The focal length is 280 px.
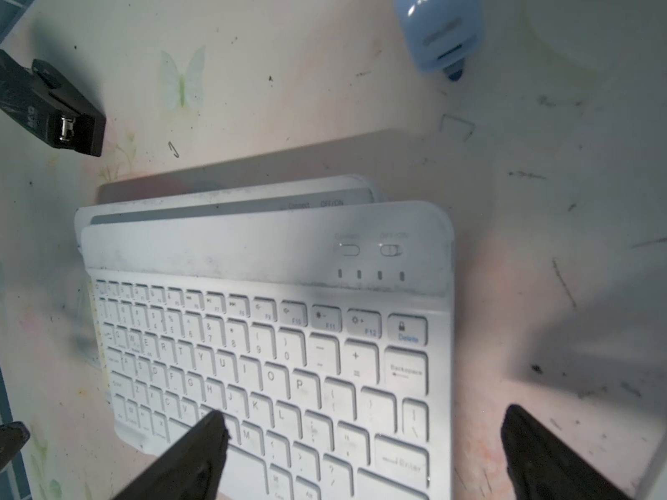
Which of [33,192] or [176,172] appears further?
[33,192]

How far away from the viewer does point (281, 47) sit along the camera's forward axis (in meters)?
0.140

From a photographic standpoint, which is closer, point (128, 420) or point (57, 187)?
point (128, 420)

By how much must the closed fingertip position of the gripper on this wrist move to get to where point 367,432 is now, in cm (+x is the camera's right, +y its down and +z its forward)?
(0.5, 1.6, 1.8)

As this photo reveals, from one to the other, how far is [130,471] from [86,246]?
0.215 metres

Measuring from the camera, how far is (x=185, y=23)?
17.3cm

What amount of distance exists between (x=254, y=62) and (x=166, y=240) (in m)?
0.100

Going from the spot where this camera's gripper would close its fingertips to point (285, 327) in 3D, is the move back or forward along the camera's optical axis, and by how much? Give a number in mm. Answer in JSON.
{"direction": "forward", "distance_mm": 35}

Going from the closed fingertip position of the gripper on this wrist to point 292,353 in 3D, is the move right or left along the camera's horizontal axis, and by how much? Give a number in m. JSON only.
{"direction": "left", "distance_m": 0.027}

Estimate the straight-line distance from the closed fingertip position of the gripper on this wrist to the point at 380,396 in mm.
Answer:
16

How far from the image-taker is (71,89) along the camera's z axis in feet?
0.780

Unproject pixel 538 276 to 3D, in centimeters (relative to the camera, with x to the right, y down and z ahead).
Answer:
(7.3, 0.9, 9.3)

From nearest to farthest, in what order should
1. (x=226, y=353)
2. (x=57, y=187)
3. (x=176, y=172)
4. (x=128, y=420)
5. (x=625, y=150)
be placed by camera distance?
1. (x=625, y=150)
2. (x=226, y=353)
3. (x=176, y=172)
4. (x=128, y=420)
5. (x=57, y=187)

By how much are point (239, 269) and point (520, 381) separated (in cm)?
12.6

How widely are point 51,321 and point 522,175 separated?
0.463m

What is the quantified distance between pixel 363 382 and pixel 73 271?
0.322 meters

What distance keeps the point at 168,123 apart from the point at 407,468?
22.1 cm

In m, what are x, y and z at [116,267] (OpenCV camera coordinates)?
(-0.141, 0.011, 0.197)

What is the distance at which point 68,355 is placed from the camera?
32.8 cm

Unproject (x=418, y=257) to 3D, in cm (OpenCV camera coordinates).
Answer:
(2.9, 0.2, 9.2)

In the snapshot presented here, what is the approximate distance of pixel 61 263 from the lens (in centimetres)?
30.6

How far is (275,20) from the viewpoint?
0.462 ft

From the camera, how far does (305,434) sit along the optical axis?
0.127 m

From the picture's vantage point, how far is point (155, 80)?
19.4 cm

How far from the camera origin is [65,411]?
35.4 cm

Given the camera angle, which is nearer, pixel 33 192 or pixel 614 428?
pixel 614 428

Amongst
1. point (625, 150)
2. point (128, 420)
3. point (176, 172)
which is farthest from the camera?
point (128, 420)
